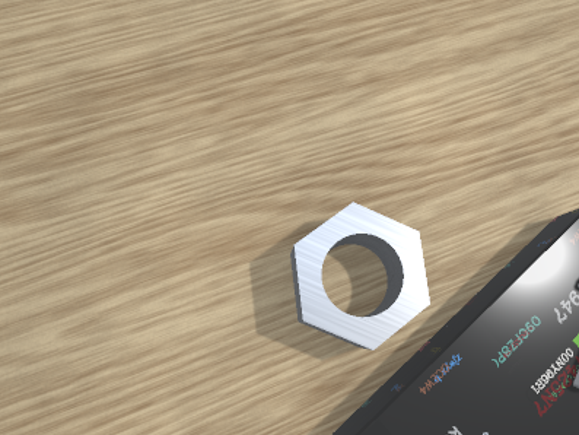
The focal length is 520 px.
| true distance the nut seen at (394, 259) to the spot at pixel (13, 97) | 0.13 meters. |
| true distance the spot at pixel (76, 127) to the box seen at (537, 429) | 0.17 meters. |
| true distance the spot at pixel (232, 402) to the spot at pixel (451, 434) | 0.07 meters. |
